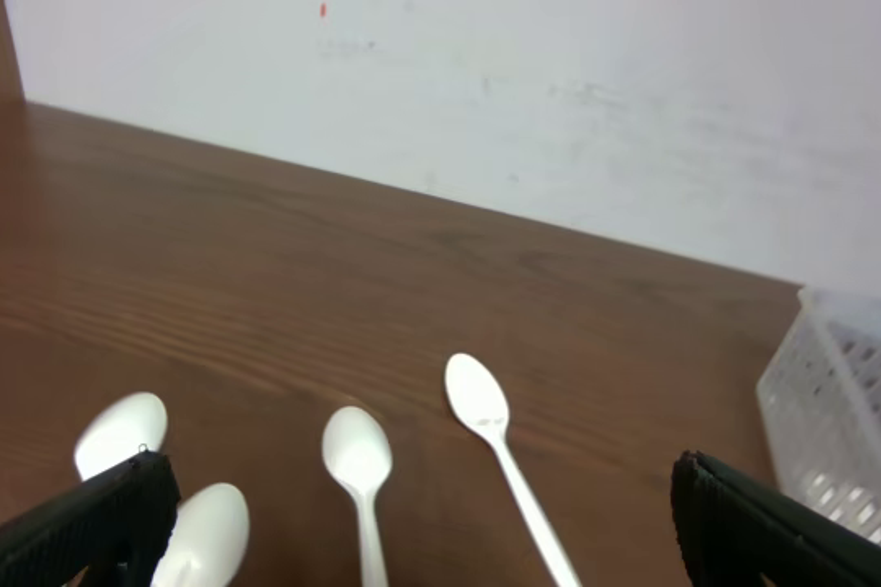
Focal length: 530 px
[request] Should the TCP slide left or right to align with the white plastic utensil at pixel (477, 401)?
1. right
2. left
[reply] 1. right
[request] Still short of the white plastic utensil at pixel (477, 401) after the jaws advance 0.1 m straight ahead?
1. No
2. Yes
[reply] 2. Yes
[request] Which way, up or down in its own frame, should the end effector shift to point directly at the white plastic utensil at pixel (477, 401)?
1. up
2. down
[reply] 2. down
